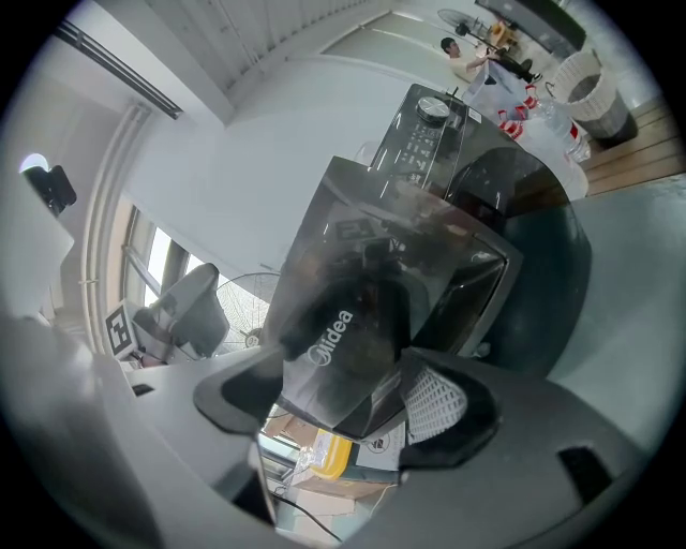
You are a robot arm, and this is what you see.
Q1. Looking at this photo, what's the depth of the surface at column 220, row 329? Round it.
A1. 8 inches.

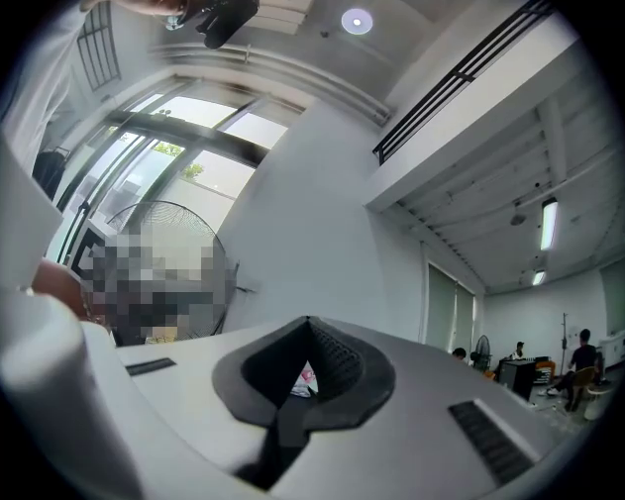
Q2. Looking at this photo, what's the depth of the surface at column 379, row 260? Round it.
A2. 58 inches.

